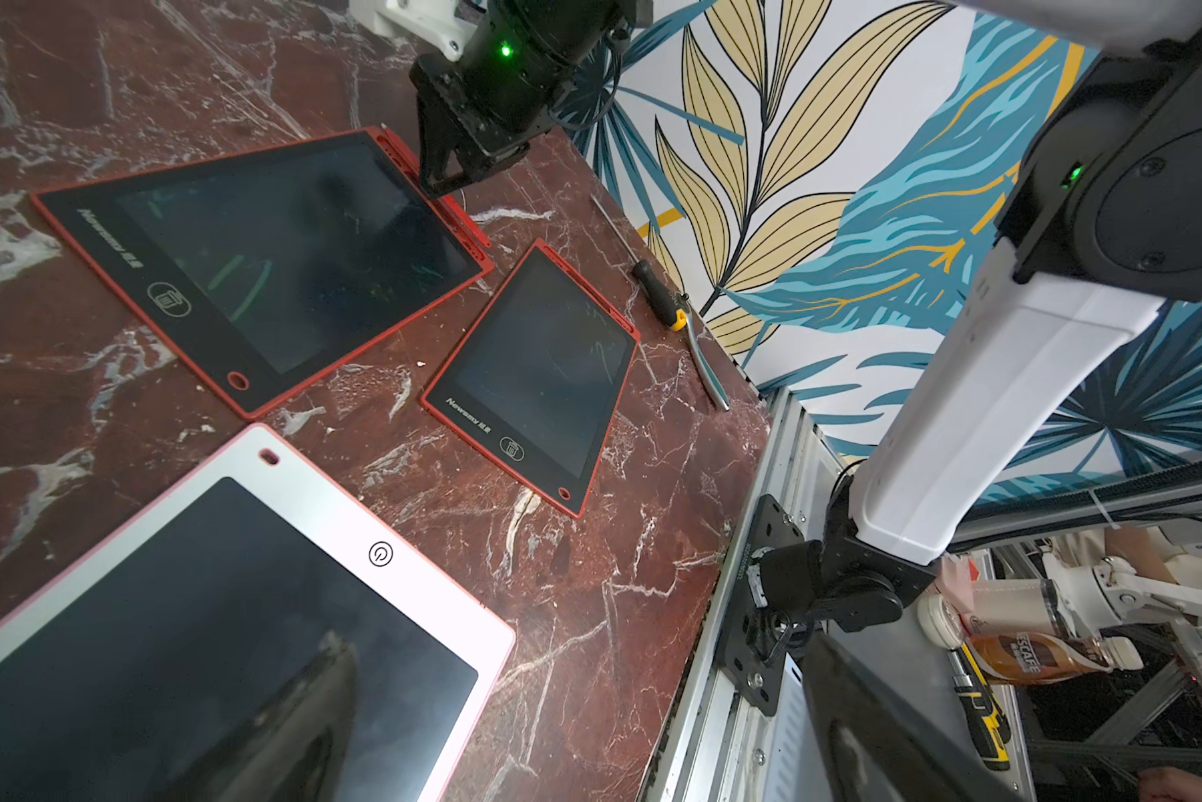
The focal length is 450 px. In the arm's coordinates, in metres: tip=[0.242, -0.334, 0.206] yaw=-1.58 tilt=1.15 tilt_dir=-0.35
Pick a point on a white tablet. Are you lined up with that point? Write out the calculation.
White tablet: pixel (254, 653)
Going straight down, the gripper lands at: (353, 685)
Error right in the picture ≈ -0.045 m
Error up in the picture ≈ 0.012 m
Picture right, in the arm's axes = (cos(yaw), sin(yaw)) = (cos(-1.58), sin(-1.58)) = (-0.009, -1.000)
Picture up, in the arm's axes = (-sin(yaw), cos(yaw)) = (1.000, -0.009)
Move = error right * picture right + error up * picture up = -0.045 * (-0.009, -1.000) + 0.012 * (1.000, -0.009) = (0.012, 0.045) m
Goal = tip + move = (0.242, -0.334) + (0.012, 0.045) = (0.254, -0.289) m
Length of the move = sqrt(0.012^2 + 0.045^2) = 0.047 m
Lined up (within 0.02 m)? 0.047 >= 0.02, so no
